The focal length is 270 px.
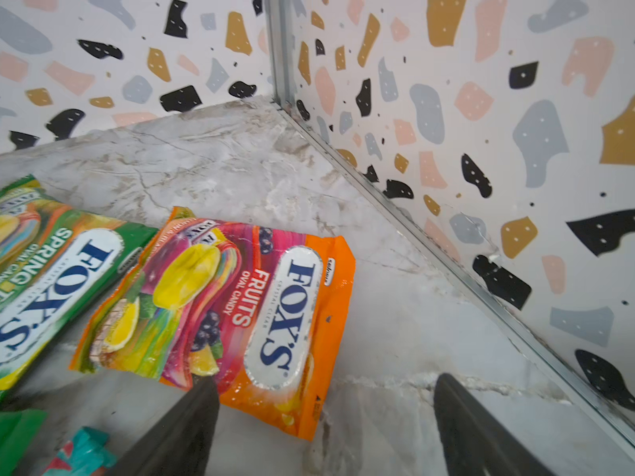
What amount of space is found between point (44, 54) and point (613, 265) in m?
0.604

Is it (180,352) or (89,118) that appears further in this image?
(89,118)

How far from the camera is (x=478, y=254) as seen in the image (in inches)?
10.84

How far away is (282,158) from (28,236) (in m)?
0.237

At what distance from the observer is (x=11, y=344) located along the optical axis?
0.171 meters

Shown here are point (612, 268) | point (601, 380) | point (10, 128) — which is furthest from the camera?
point (10, 128)

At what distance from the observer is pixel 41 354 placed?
0.188 meters

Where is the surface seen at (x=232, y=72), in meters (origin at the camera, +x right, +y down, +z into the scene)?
(-0.140, -0.256, 0.443)

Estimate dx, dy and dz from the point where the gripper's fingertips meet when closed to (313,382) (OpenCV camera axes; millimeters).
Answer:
(-4, 31, 65)

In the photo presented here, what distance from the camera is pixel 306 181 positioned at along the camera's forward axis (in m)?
0.311

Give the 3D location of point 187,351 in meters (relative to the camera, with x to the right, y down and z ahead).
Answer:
(-0.077, 0.063, 0.160)

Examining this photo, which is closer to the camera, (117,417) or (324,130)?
(117,417)

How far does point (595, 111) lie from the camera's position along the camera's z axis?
0.549ft

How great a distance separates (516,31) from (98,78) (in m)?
0.476

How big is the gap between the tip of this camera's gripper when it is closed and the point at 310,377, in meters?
0.073

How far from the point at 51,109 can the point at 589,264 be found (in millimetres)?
608

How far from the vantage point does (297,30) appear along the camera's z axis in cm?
41.0

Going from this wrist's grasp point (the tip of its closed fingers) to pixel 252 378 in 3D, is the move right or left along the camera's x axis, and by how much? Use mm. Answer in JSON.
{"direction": "left", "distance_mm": 40}

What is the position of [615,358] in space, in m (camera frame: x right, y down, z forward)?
(0.238, 0.090, 0.204)

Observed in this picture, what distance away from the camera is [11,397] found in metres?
0.169

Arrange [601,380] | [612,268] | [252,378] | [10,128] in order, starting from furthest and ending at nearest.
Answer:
[10,128] > [601,380] > [612,268] > [252,378]

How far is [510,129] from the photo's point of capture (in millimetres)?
212

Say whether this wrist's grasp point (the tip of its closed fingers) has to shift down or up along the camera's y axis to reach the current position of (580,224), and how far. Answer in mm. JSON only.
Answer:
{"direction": "up", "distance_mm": 59}

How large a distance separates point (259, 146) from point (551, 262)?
1.099ft

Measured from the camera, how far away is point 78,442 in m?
0.148

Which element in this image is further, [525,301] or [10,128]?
[10,128]

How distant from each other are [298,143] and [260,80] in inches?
7.57
